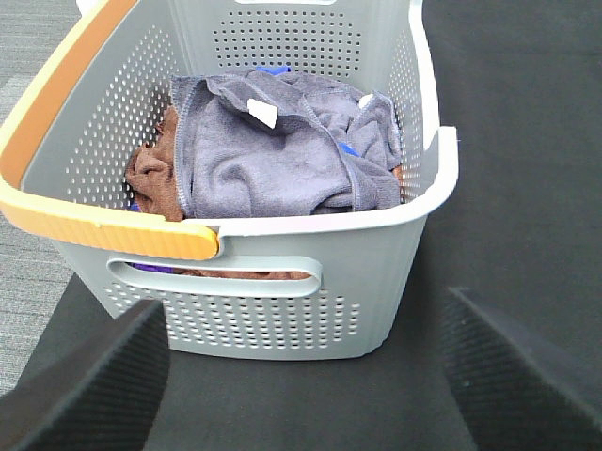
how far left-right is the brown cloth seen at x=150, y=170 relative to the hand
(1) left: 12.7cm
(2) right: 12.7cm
1
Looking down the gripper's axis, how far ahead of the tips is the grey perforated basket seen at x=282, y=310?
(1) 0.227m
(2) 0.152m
2
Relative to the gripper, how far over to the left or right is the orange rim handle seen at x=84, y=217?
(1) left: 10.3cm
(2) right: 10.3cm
1
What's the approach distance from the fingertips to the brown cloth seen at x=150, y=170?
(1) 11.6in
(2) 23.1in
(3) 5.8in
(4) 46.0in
1
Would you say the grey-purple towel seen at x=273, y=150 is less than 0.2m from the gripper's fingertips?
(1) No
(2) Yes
1
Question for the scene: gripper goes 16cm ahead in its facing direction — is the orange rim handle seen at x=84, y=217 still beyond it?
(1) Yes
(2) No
2
